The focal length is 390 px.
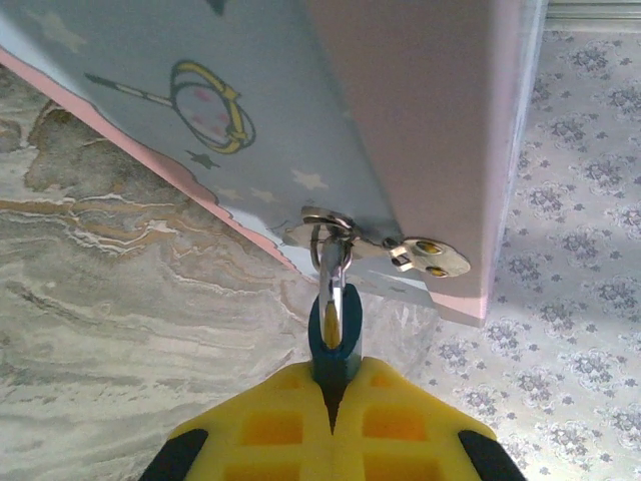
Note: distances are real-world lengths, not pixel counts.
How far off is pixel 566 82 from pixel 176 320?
69.6 cm

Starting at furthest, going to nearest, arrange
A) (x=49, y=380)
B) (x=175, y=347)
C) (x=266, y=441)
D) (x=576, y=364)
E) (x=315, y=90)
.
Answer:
(x=576, y=364) → (x=175, y=347) → (x=49, y=380) → (x=266, y=441) → (x=315, y=90)

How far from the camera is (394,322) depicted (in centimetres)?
38.2

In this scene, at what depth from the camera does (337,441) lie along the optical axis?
0.060 meters

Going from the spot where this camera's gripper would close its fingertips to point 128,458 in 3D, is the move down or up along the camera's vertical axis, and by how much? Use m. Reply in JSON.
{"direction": "down", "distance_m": 0.041}

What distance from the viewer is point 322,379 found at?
0.079 m

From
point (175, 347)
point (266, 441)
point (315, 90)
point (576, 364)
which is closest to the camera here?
point (315, 90)

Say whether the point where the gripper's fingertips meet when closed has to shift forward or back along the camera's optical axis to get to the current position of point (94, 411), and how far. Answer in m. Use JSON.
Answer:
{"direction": "forward", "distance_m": 0.023}

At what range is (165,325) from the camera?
0.131m

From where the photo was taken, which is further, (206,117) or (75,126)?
(75,126)

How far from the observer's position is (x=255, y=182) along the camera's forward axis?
86 millimetres

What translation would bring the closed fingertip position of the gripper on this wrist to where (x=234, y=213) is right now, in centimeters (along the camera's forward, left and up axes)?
(2.6, 2.7, 4.3)

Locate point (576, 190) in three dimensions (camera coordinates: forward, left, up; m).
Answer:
(0.581, -0.386, 0.074)

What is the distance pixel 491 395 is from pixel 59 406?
625mm

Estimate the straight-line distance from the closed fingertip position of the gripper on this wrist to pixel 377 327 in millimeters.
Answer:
257

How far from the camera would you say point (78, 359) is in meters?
0.106

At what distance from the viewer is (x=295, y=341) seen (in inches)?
8.69

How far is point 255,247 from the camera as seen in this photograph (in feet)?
0.533

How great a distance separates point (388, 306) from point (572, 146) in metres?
0.452

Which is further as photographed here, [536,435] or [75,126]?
[536,435]

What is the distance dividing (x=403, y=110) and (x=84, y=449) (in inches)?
5.24

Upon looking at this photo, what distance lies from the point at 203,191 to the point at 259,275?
7.0 cm

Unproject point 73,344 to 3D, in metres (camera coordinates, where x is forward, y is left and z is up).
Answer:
(0.104, 0.065, -0.028)

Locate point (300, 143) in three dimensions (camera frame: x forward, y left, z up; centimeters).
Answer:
(6.2, 0.3, 1.5)

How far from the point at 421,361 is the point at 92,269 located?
557 mm

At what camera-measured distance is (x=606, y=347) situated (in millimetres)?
542

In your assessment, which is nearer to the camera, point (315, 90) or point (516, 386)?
point (315, 90)
